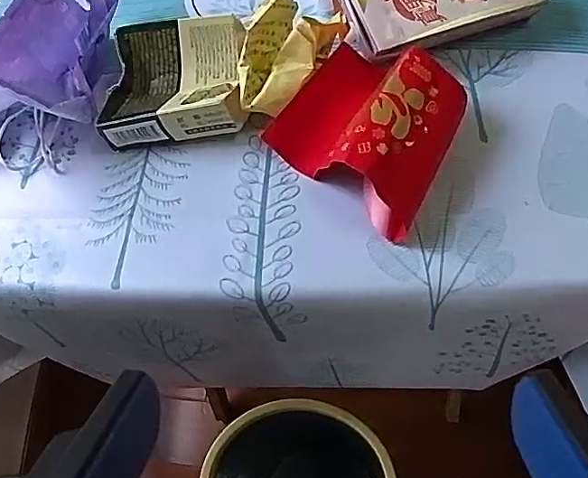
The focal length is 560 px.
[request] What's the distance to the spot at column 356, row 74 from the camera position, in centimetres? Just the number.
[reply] 33.8
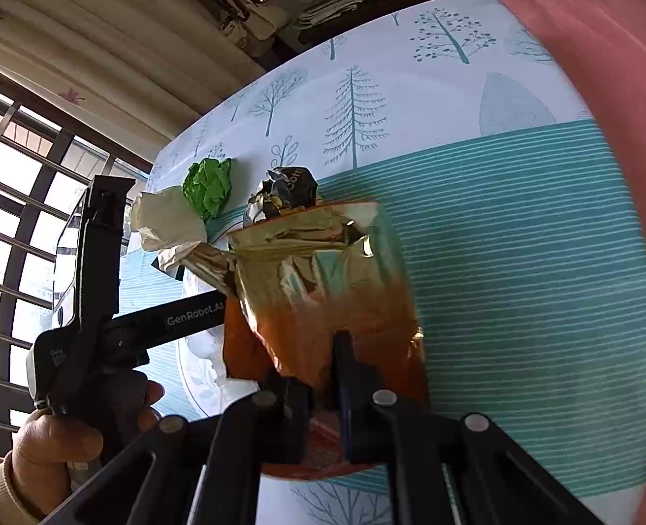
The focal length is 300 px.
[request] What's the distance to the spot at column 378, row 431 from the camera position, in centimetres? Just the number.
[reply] 7.2
